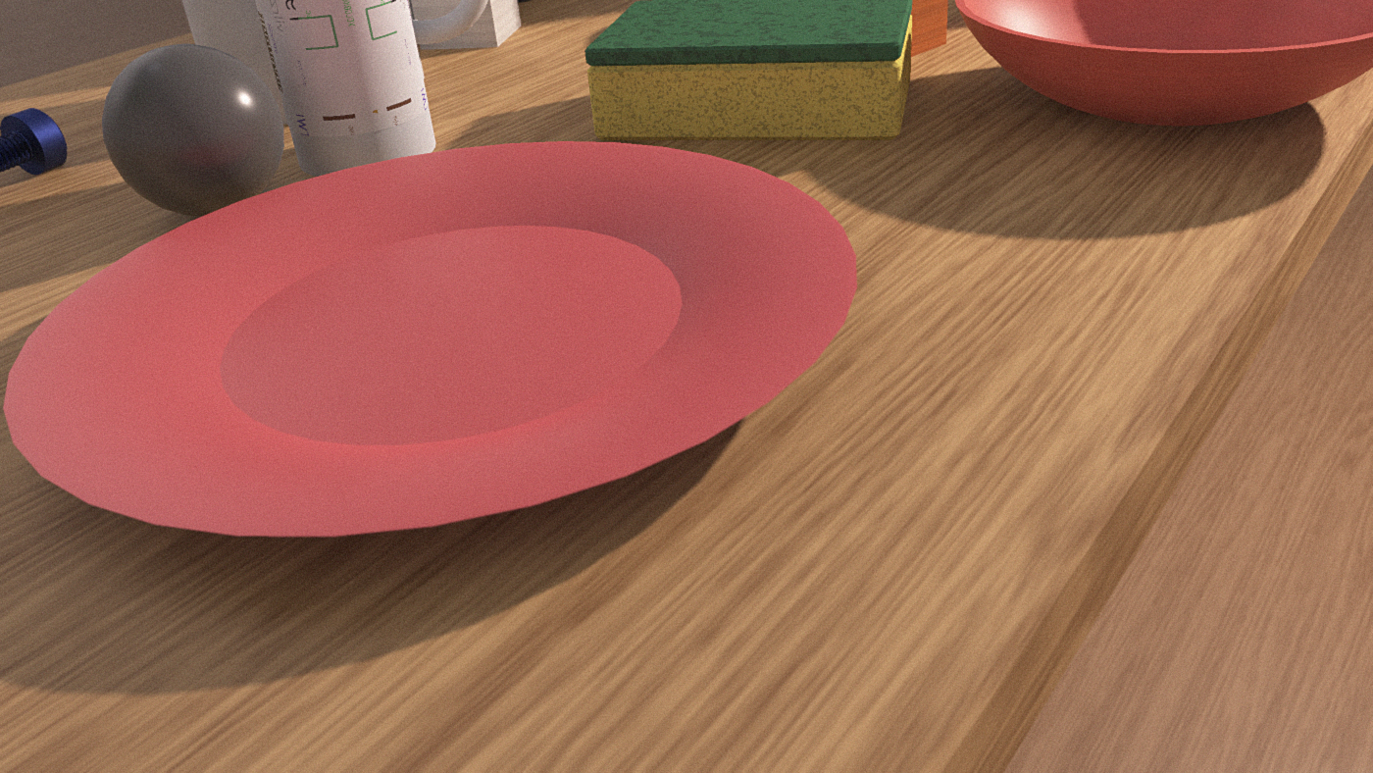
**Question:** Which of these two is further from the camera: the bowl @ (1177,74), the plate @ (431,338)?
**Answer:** the bowl

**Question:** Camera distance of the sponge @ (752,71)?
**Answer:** 386 mm

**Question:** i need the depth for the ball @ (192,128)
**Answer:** 346 mm

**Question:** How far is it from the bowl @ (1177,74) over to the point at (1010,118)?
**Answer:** 69 mm

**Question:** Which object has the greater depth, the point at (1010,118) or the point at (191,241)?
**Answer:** the point at (1010,118)

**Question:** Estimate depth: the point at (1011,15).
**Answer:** 436 mm

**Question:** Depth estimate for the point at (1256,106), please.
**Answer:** 352 mm

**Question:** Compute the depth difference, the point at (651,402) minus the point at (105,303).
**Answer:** -59 mm

